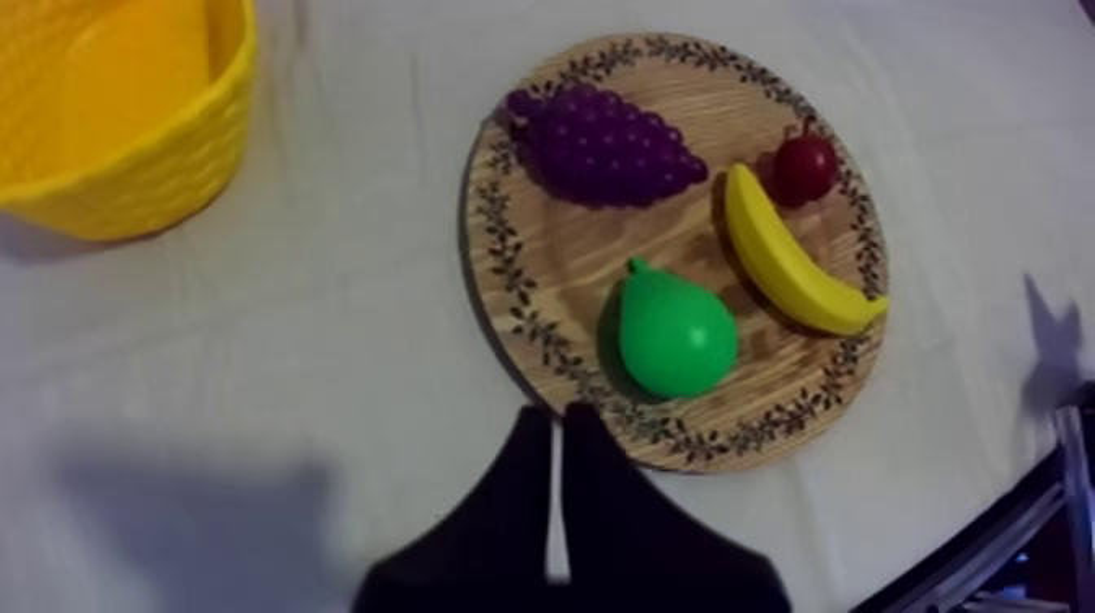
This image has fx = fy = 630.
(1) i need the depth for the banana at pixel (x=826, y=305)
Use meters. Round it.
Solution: The banana at pixel (x=826, y=305) sits about 0.42 meters away.
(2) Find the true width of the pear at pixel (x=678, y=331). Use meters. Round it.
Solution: Close to 0.08 meters.
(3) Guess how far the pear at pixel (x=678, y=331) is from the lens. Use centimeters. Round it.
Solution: 37 centimeters from the camera.
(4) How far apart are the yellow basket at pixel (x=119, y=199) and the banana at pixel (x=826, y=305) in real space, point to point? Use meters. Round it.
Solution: Straight line: 0.46 meters.
